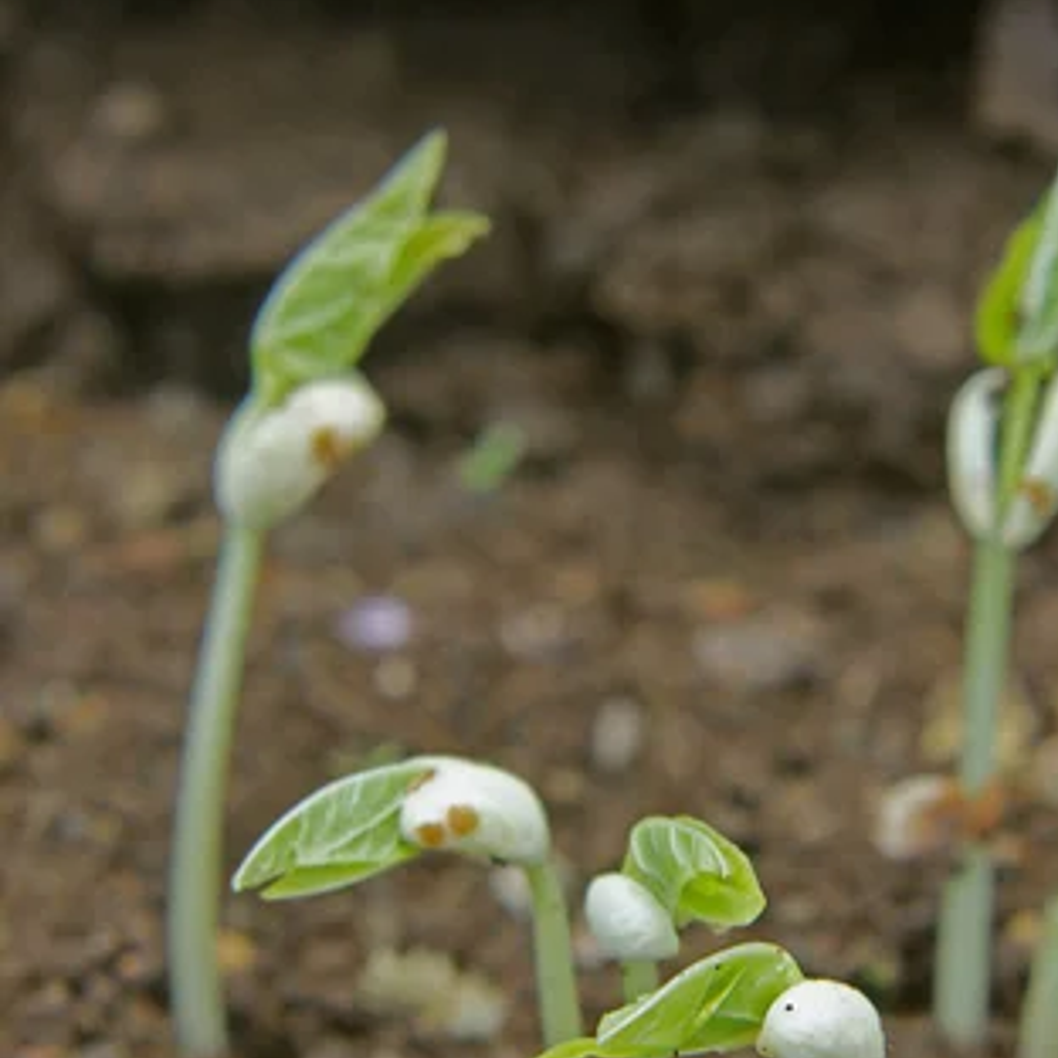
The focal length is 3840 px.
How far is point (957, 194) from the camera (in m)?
0.49
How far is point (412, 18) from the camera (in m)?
0.52
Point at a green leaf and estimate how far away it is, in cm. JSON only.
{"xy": [690, 1012], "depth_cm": 31.4}
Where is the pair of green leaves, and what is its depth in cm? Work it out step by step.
Pixel: (357, 276)
Edge pixels: (256, 395), (445, 137)
Span in the image = sqrt((445 - 256)^2 + (395 - 137)^2) = 320 px
Real span: about 3.1 cm
Depth = focal length * real span / span in the image = 3840 * 3.1 / 320 = 37.2 cm
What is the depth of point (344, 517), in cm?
48.6
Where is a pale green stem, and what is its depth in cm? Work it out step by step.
Pixel: (981, 754)
Edge pixels: (961, 1046), (1022, 374)
Span in the image = sqrt((1022 - 961)^2 + (1046 - 374)^2) = 675 px
Real span: about 6.8 cm
Depth = focal length * real span / span in the image = 3840 * 6.8 / 675 = 38.7 cm
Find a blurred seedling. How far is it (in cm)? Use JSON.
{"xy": [1002, 520], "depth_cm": 37.6}
